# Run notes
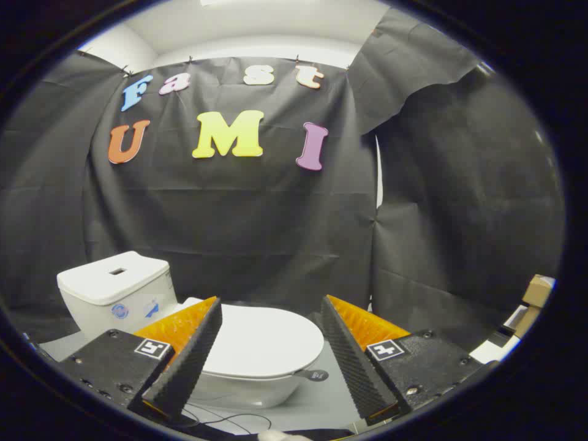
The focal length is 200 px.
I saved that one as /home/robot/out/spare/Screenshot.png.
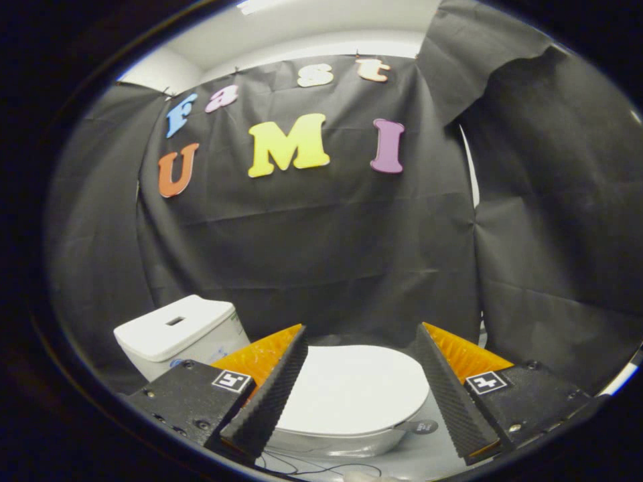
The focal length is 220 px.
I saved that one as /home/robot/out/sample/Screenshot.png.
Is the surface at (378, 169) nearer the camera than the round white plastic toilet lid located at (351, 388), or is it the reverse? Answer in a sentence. From the camera's viewpoint, the closer of the surface at (378, 169) and the round white plastic toilet lid located at (351, 388) is the round white plastic toilet lid located at (351, 388).
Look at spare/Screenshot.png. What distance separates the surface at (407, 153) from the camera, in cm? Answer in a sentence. Seen from the camera, the surface at (407, 153) lies at a depth of 69.7cm.
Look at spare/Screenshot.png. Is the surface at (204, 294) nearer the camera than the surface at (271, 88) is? No
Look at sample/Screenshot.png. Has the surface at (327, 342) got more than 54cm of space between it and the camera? Yes
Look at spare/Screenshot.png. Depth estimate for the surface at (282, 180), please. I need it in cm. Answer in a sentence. The distance between the lens and the surface at (282, 180) is 106.1cm.
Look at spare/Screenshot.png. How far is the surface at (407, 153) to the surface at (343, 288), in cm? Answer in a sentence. The surface at (407, 153) and the surface at (343, 288) are 89.3cm apart.
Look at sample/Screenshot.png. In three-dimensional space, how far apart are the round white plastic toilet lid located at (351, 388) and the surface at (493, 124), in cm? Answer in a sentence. In the real scene, the round white plastic toilet lid located at (351, 388) and the surface at (493, 124) are separated by 101.4cm, point to point.
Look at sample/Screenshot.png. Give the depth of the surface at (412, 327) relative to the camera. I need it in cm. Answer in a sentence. The surface at (412, 327) is at a depth of 100.7cm.
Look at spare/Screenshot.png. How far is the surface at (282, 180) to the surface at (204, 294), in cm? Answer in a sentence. A straight line from the surface at (282, 180) to the surface at (204, 294) would be 94.7cm long.
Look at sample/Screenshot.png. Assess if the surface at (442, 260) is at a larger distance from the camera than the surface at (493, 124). Yes
